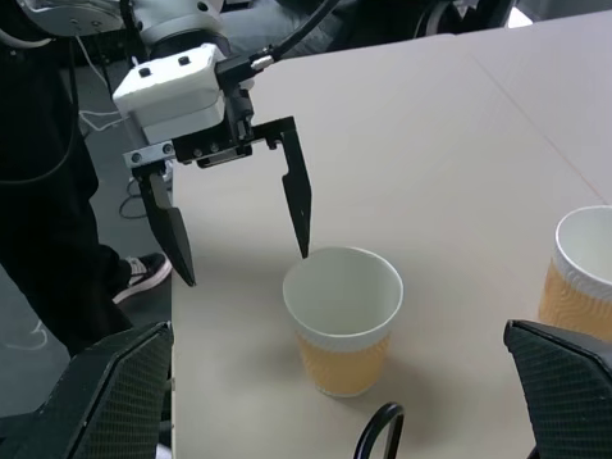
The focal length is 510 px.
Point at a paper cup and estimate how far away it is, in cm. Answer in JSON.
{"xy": [341, 291], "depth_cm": 34.3}
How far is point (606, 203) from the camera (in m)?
0.457
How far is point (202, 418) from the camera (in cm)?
35.2
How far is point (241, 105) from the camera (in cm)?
29.0
